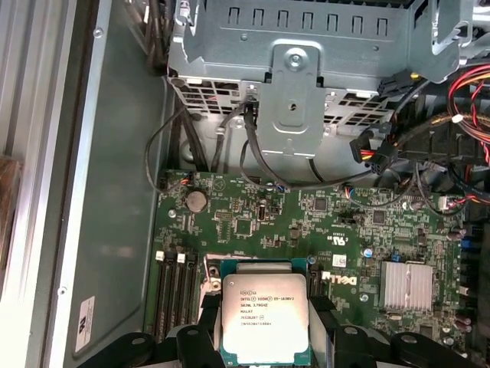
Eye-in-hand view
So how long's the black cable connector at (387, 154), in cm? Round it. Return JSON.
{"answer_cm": 2}

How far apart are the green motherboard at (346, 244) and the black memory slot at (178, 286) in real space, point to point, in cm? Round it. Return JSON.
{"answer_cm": 17}

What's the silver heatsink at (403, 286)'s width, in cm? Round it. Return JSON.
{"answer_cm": 5}

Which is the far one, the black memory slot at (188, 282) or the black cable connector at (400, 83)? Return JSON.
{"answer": "black memory slot"}

